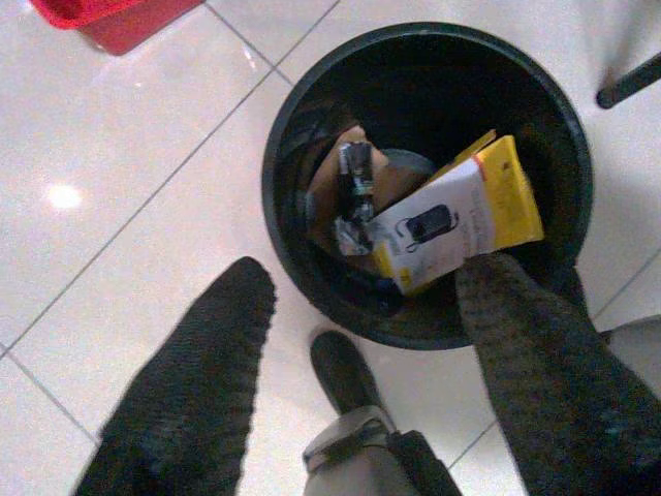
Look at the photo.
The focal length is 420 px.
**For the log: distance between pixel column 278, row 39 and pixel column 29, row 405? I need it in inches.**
24.3 in

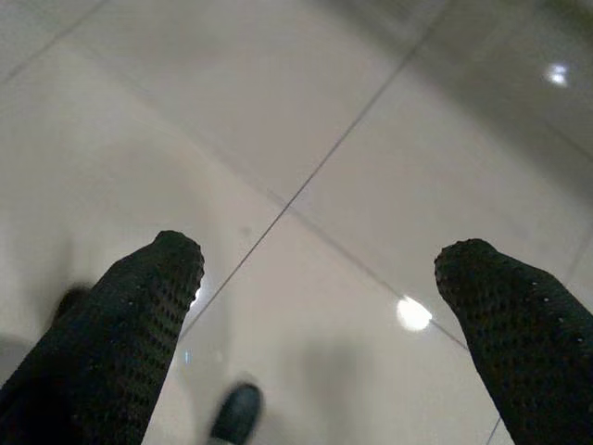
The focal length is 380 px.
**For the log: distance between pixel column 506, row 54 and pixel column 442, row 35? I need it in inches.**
6.2 in

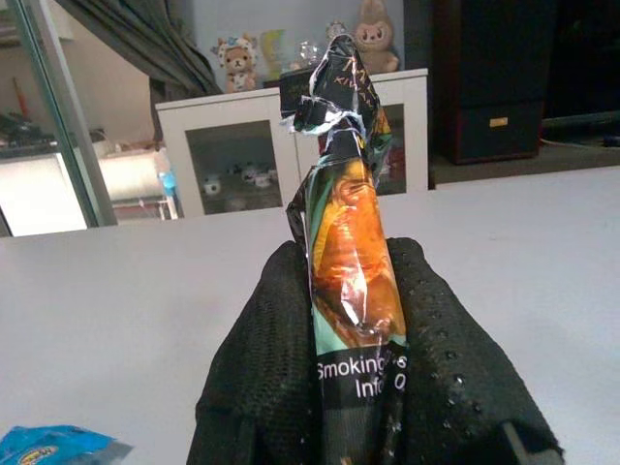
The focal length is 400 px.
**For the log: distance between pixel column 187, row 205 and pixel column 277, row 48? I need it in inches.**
20.3 in

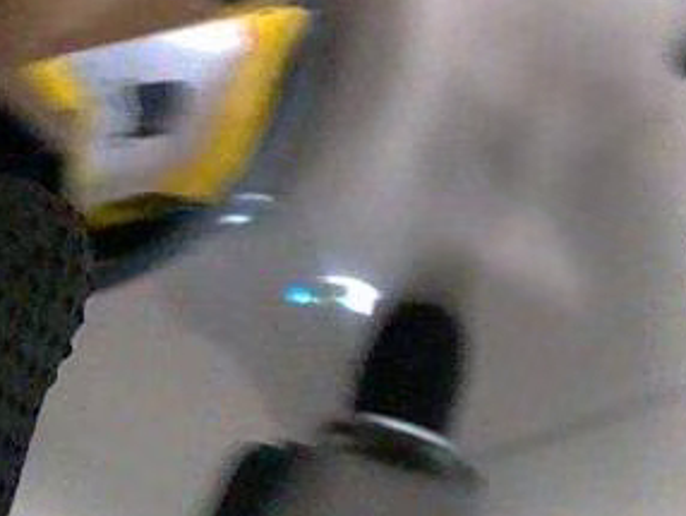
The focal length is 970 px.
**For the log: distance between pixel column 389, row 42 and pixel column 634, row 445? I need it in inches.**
11.5 in

